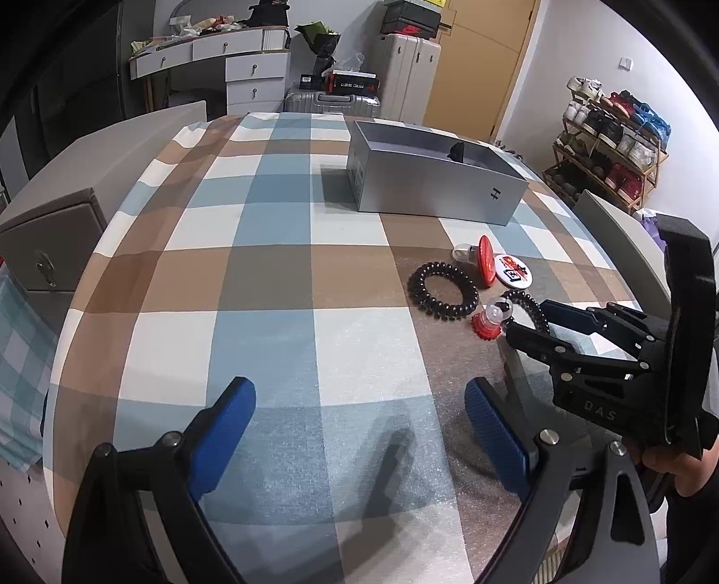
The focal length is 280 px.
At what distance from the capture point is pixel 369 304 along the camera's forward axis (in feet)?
0.604

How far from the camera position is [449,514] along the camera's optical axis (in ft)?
0.337

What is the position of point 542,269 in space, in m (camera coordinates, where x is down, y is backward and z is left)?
(-0.026, -0.251, -0.195)

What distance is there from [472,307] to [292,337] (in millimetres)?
125

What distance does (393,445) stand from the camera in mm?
126

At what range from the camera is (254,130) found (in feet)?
1.268

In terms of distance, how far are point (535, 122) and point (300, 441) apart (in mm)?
2464

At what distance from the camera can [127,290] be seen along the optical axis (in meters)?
0.157

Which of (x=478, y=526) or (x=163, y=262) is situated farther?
(x=163, y=262)

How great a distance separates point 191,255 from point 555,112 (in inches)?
91.69

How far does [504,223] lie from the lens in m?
0.286

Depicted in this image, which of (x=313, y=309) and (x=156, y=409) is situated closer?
(x=156, y=409)

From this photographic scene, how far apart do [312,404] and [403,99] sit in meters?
1.671

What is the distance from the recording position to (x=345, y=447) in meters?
0.123

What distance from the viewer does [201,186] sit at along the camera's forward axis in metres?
0.255

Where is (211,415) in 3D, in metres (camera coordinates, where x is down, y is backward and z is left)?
(0.042, -0.079, 0.051)

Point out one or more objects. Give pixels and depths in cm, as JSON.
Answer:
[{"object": "checked tablecloth", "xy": [269, 341], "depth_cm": 15.5}]

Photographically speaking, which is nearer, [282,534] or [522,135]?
[282,534]
